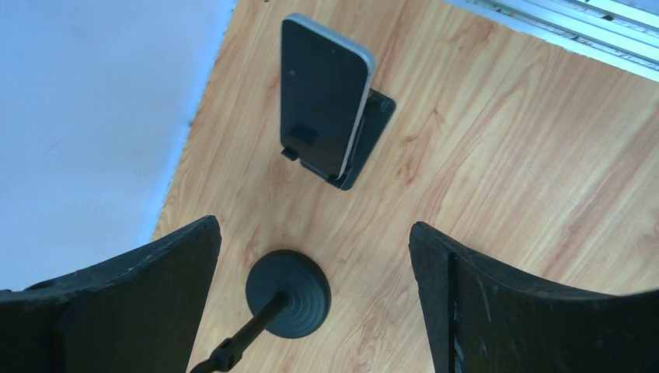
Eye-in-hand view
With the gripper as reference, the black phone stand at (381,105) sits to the right.
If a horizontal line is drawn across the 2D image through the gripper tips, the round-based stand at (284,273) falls below it.
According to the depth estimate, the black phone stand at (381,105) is 13.9 in from the camera.
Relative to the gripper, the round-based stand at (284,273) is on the left.
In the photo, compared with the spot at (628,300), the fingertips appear higher.
